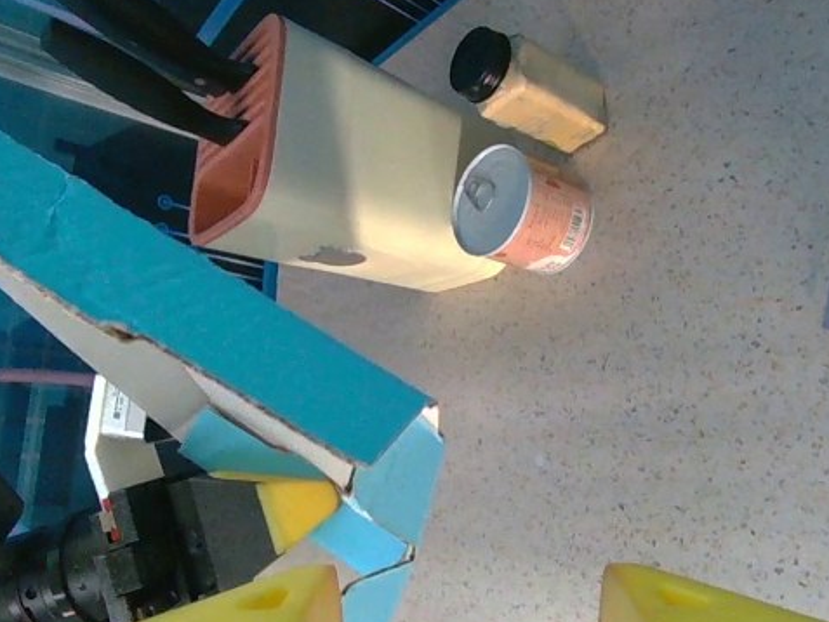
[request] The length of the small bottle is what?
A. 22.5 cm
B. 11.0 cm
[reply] B
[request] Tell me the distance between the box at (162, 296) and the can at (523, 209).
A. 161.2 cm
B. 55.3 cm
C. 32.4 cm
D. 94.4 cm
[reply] C
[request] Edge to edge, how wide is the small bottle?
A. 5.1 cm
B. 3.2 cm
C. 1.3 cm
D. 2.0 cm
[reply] A
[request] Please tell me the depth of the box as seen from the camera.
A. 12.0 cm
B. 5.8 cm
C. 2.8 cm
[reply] A
